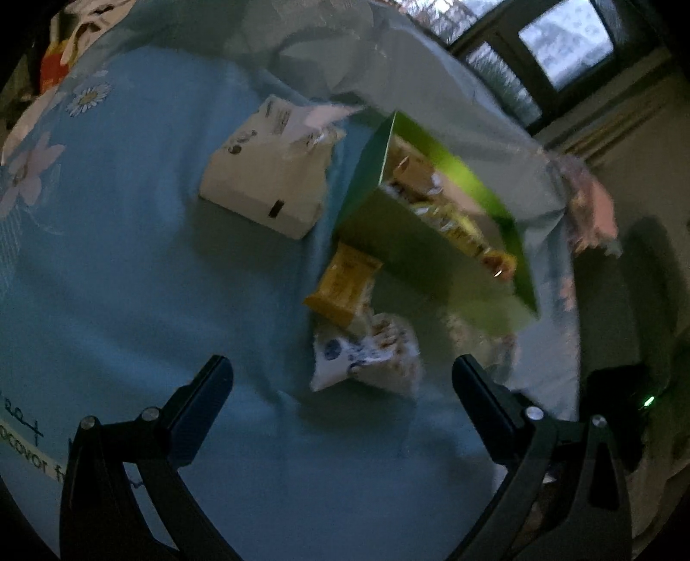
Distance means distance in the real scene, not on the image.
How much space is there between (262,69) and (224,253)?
0.308m

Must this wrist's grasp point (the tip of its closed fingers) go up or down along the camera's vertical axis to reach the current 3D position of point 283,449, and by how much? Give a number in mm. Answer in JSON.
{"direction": "down", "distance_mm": 66}

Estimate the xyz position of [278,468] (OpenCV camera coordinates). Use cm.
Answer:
(-4.1, 11.2, 12.5)

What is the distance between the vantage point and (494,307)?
26.0 cm

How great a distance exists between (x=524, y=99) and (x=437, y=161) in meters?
1.282

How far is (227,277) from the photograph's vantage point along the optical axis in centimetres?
16.4

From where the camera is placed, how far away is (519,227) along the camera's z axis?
22.29 inches

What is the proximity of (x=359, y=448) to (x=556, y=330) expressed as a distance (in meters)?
0.679

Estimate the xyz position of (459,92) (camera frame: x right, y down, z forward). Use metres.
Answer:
(0.218, -0.366, 0.375)

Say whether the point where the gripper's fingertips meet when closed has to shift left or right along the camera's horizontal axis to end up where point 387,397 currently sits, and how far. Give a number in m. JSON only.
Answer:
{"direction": "right", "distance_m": 0.032}

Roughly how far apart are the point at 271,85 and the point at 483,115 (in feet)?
1.355

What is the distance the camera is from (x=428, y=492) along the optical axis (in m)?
0.162

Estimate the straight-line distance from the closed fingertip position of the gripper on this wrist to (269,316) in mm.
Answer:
66

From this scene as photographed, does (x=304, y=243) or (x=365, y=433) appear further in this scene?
(x=304, y=243)

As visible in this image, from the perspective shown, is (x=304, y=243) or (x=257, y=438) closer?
(x=257, y=438)

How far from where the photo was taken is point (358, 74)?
0.340 m

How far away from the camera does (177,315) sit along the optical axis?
13.5 cm

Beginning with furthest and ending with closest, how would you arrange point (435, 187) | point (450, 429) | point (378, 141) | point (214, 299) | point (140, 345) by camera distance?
point (435, 187), point (378, 141), point (450, 429), point (214, 299), point (140, 345)

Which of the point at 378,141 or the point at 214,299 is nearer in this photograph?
the point at 214,299

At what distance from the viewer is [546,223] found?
1.942 ft

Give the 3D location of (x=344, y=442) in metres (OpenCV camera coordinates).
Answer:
(-0.001, 0.108, 0.154)

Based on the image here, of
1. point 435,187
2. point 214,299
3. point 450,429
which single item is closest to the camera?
point 214,299

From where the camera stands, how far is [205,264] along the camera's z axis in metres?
0.158

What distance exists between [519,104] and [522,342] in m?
1.374

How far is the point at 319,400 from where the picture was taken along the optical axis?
0.162 meters

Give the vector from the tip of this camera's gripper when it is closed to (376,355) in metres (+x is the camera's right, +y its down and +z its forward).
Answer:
(0.019, 0.011, 0.031)

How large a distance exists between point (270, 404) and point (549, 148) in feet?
5.220
